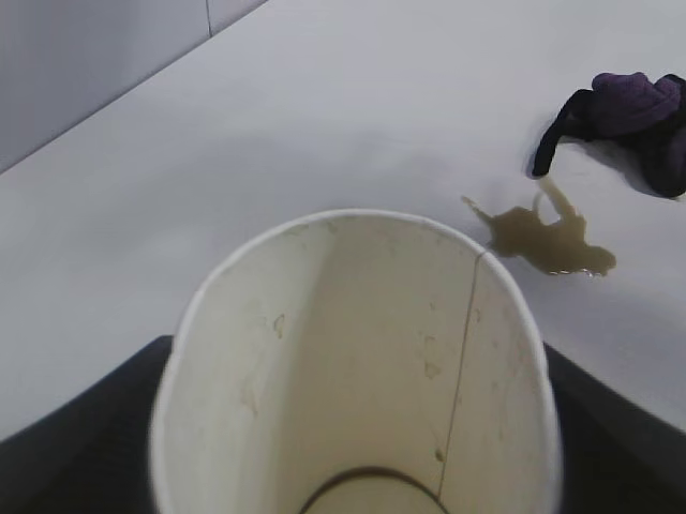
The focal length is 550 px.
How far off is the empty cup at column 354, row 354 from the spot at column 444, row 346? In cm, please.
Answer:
2.7 cm.
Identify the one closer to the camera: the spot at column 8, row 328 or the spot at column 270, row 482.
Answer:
The spot at column 270, row 482.
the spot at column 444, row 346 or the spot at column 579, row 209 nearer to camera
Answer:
The spot at column 444, row 346.
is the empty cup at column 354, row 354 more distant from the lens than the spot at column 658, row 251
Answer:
No.
